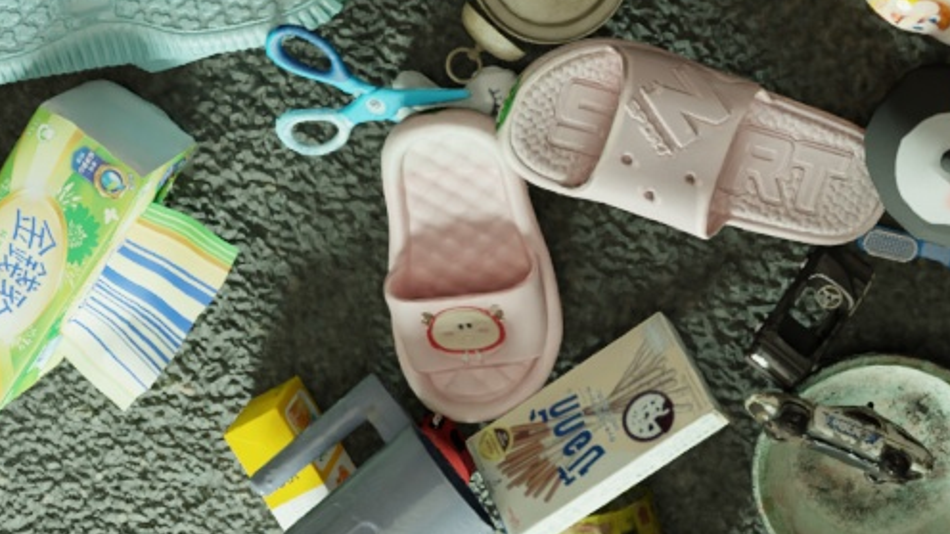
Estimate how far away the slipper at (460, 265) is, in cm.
105.6
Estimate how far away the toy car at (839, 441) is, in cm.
102.9
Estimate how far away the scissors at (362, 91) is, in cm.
102.6
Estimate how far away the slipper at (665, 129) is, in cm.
99.3
